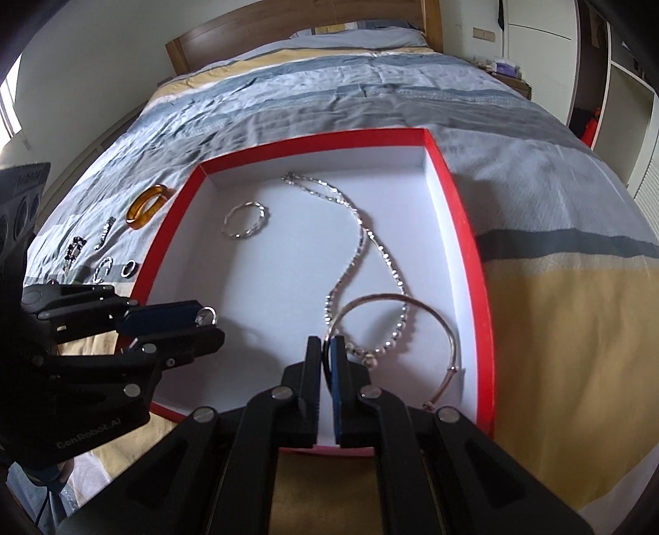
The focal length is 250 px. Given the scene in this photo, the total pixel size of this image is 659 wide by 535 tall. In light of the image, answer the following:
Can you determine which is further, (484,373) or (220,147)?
(220,147)

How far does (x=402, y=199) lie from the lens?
177mm

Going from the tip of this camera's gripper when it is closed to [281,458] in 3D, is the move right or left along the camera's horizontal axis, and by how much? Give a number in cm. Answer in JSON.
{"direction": "left", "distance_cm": 2.3}

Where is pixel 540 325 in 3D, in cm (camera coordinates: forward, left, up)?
(10.3, -12.1, -2.8)

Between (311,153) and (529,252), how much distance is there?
182mm

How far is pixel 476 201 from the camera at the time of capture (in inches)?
6.39

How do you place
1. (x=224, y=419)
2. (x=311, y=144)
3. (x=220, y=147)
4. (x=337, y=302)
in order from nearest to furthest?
(x=224, y=419) < (x=337, y=302) < (x=311, y=144) < (x=220, y=147)

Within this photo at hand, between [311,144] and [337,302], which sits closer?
[337,302]

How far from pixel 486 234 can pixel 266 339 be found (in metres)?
0.157

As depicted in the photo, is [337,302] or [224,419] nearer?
[224,419]

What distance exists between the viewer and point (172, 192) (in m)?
0.269

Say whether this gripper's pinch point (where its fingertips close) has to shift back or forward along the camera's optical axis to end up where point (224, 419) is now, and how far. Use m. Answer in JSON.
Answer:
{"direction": "back", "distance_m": 0.062}

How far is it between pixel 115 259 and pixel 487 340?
13.70 inches

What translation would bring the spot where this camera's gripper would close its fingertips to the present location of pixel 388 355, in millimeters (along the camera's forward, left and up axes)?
(-5, -31, -4)

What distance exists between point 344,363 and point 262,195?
0.545 ft

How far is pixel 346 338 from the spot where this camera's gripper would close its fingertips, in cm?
1.1

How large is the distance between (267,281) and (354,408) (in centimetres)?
10.8

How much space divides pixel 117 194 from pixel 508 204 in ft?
1.878

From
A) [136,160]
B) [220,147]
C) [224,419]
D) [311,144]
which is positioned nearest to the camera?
[224,419]

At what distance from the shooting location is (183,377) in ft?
0.447

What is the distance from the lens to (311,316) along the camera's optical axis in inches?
5.69

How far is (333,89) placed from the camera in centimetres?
40.7

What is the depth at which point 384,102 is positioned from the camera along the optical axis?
316 millimetres

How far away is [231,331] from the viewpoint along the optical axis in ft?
0.486

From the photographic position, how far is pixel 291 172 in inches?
8.21

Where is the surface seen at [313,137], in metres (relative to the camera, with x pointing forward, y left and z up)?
(0.180, 0.010, 0.111)

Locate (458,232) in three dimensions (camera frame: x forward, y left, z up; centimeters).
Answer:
(12.2, -7.2, 2.4)
